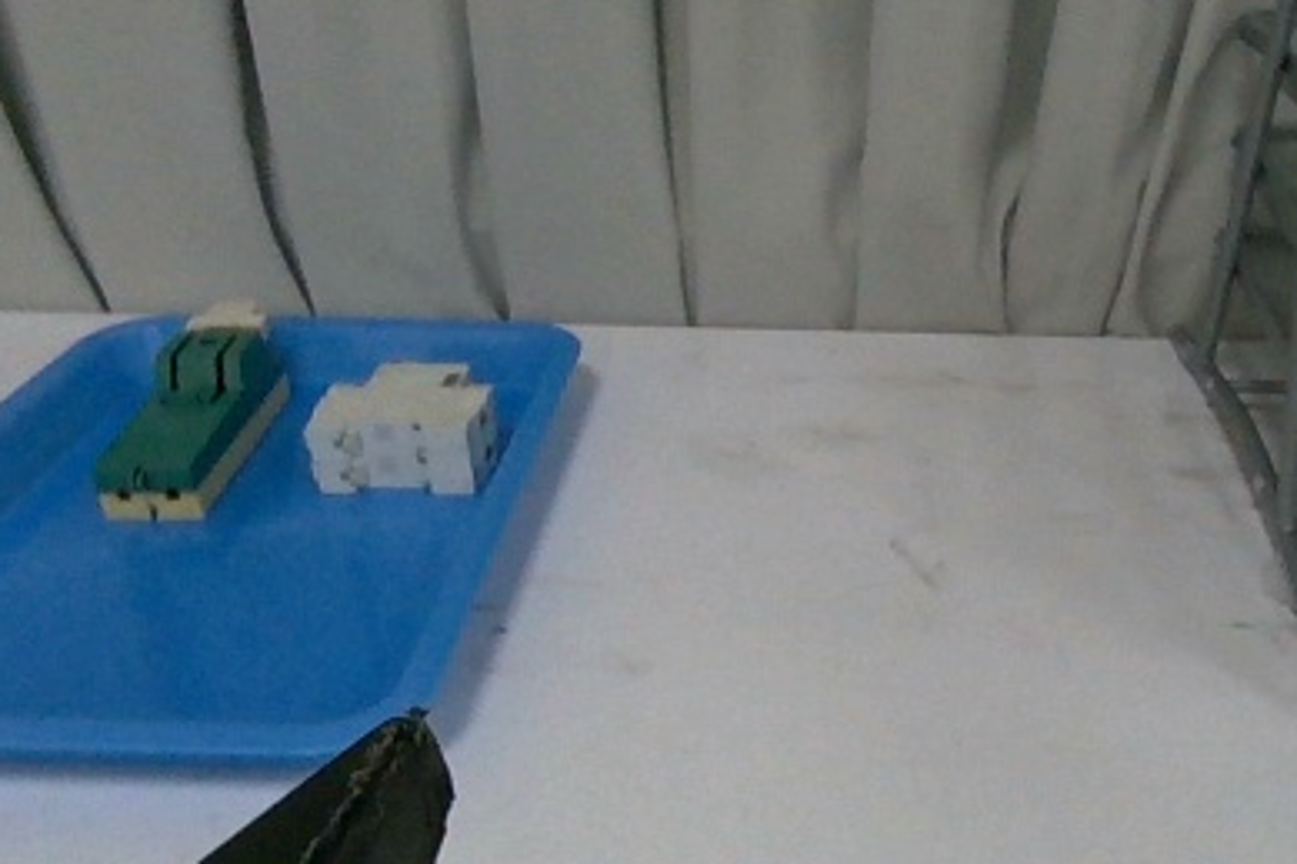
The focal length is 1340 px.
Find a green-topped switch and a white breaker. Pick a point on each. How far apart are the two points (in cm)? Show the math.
Green-topped switch: pixel (191, 425), depth ~ 60.9 cm
White breaker: pixel (401, 432), depth ~ 60.0 cm
Difference across the image ~ 10.0 cm
Depth difference = 60.9 - 60.0 = 0.9 cm
Straight-line distance = sqrt(difference across the image**2 + depth difference**2) = sqrt(10.0**2 + 0.9**2) = 10.0 cm
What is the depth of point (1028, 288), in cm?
75.0
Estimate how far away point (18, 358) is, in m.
0.723
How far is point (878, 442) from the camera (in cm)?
67.1
